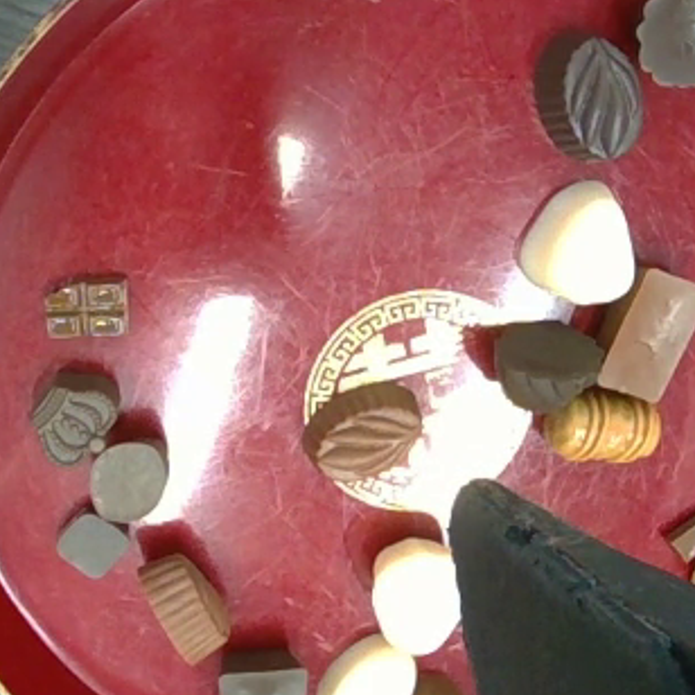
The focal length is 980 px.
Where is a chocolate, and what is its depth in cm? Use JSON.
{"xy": [650, 321], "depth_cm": 27.5}
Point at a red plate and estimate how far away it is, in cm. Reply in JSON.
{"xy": [253, 141], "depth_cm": 27.0}
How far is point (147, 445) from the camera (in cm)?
28.1
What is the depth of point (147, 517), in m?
0.303
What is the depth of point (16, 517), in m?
0.298
